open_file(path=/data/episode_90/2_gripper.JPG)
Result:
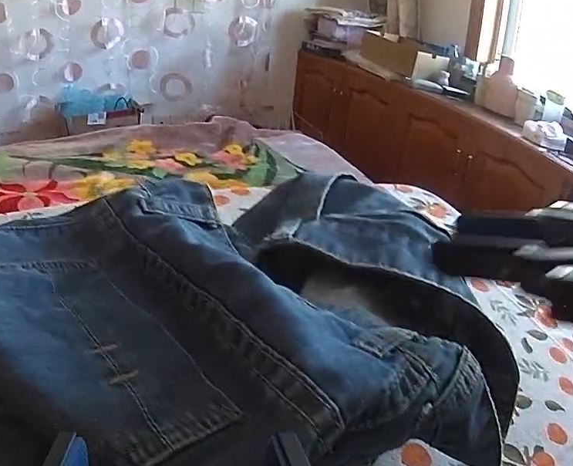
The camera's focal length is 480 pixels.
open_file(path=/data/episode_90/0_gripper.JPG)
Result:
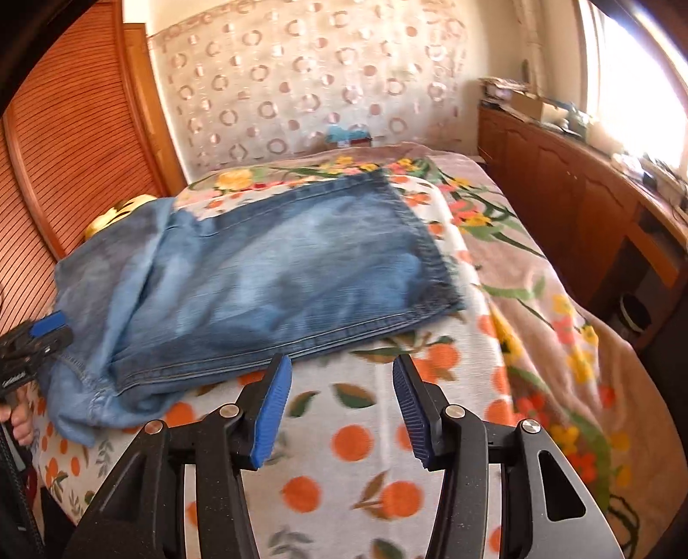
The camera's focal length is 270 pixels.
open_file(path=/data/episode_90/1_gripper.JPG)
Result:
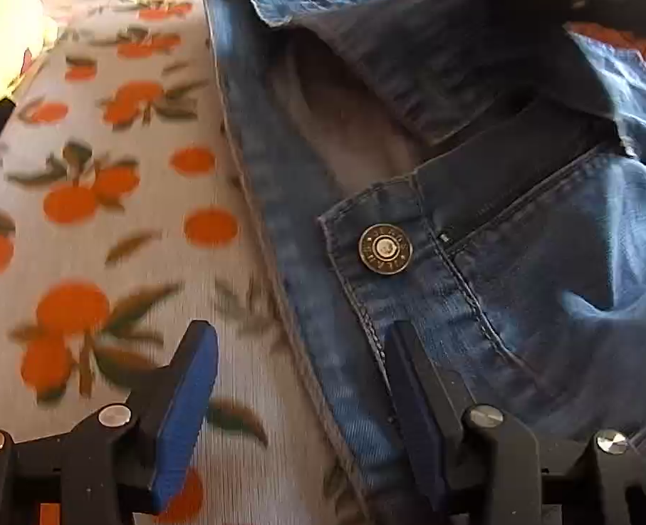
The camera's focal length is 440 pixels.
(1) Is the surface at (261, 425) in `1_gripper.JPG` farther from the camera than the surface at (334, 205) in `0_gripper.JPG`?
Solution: no
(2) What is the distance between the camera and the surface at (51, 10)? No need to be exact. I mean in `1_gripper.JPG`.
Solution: 0.7 m
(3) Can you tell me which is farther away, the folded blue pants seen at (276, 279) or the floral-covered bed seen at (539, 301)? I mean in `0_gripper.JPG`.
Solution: the floral-covered bed
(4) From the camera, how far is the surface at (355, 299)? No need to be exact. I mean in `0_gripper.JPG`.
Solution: 0.2 m
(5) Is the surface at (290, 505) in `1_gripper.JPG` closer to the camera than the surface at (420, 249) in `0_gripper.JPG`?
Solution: yes
